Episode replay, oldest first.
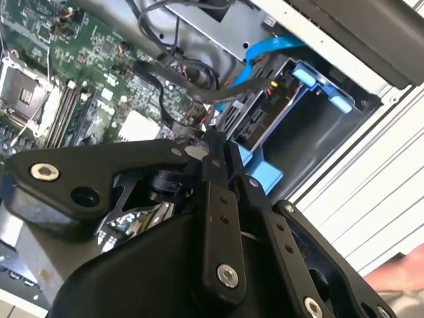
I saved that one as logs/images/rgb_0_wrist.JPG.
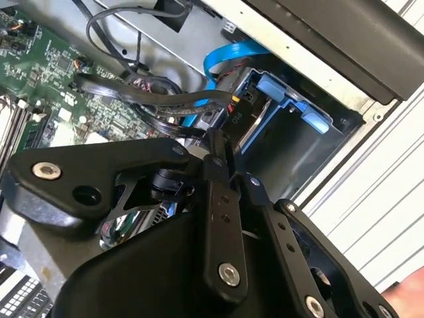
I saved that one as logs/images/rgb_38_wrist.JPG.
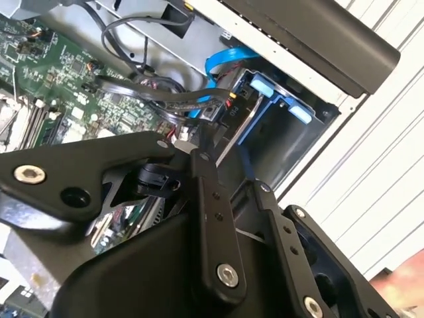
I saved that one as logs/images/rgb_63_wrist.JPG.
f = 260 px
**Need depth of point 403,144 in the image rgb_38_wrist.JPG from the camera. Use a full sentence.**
The distance between the lens and point 403,144 in the image rgb_38_wrist.JPG is 30.4cm.

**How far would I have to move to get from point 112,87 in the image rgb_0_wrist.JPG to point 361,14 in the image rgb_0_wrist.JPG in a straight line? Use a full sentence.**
The distance separating point 112,87 in the image rgb_0_wrist.JPG and point 361,14 in the image rgb_0_wrist.JPG is roughly 28.8cm.

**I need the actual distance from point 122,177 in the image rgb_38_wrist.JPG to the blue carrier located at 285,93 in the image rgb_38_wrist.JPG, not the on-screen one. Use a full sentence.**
The distance from point 122,177 in the image rgb_38_wrist.JPG to the blue carrier located at 285,93 in the image rgb_38_wrist.JPG is 11.5cm.

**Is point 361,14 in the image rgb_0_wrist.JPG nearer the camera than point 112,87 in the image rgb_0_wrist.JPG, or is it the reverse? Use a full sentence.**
Depth-wise, of point 361,14 in the image rgb_0_wrist.JPG and point 112,87 in the image rgb_0_wrist.JPG, the nearer is point 361,14 in the image rgb_0_wrist.JPG.

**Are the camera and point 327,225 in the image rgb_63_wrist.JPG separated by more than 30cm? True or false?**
True

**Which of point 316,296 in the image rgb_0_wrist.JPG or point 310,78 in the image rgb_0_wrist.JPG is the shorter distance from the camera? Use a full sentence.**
Comparing point 316,296 in the image rgb_0_wrist.JPG with point 310,78 in the image rgb_0_wrist.JPG, the nearer to the camera is point 316,296 in the image rgb_0_wrist.JPG.

